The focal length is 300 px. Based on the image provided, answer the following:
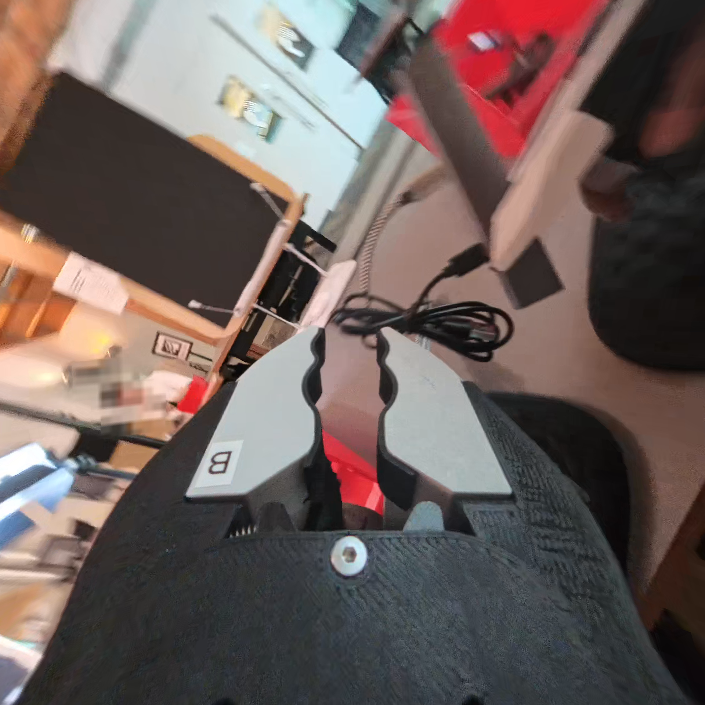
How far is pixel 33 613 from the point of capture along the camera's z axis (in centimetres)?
185.8

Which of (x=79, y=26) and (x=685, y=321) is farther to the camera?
(x=79, y=26)

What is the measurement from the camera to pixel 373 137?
4474 mm

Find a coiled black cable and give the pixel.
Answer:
[438, 320]

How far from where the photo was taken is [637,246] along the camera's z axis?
0.575 feet

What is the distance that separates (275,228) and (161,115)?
4.744m

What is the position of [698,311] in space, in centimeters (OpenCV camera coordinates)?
(16.7, -2.0, 14.2)

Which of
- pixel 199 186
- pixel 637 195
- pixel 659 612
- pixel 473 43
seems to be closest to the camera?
pixel 659 612

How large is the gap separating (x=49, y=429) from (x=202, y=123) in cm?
446.8

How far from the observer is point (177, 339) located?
9.219 ft

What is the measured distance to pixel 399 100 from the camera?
453mm

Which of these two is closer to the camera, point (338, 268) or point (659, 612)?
point (659, 612)

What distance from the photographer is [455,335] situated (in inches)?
6.44

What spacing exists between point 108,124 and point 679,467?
0.842 meters

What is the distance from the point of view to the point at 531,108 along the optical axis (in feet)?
0.886

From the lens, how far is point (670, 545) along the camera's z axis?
130 mm

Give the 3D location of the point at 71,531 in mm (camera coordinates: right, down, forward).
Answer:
(-2307, 1464, 2424)
